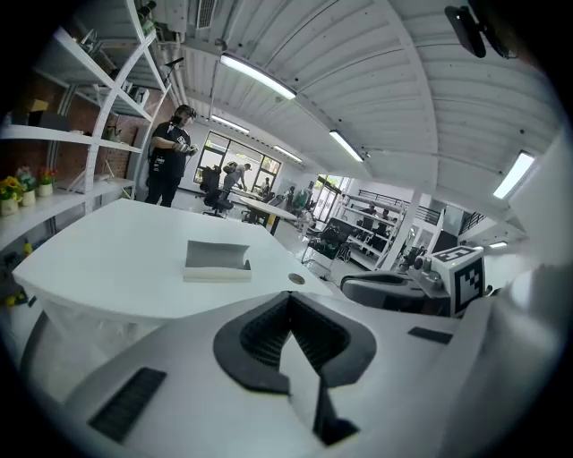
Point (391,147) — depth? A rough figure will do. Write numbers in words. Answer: Seven feet
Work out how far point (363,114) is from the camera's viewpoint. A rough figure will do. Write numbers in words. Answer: Six feet
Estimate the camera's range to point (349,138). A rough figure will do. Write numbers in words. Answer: Nine feet
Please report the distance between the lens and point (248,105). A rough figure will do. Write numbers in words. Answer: Nine feet
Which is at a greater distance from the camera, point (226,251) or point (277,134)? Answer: Point (277,134)
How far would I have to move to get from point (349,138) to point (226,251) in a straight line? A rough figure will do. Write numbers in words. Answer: Twelve feet
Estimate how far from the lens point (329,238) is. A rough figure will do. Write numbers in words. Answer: Seven feet
